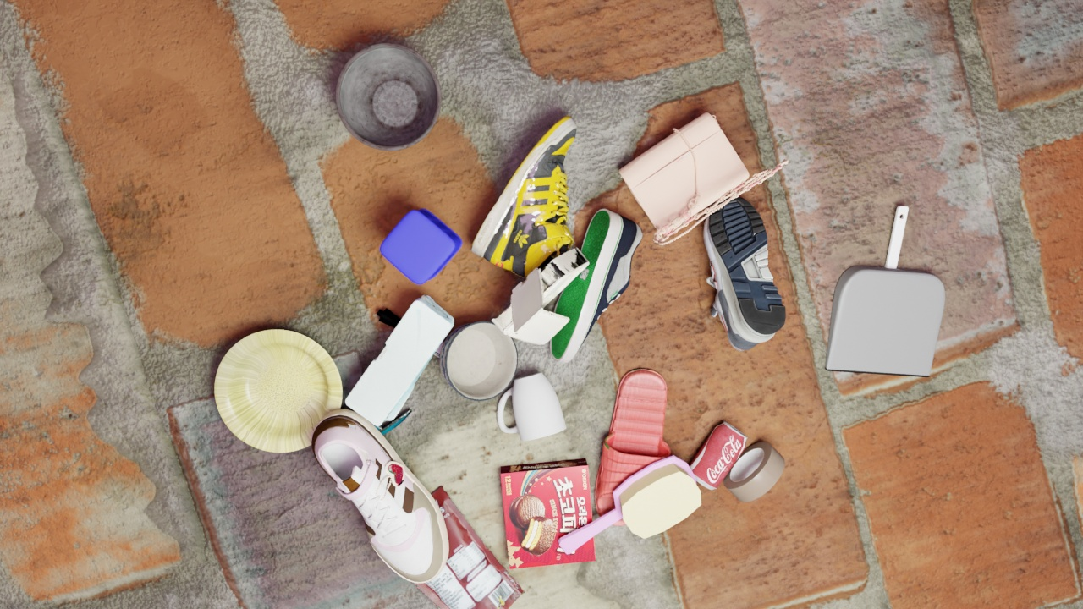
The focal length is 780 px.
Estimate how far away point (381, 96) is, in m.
1.067
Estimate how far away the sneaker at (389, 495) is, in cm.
111.1
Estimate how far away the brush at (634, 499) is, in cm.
115.3
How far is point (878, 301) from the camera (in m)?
1.165
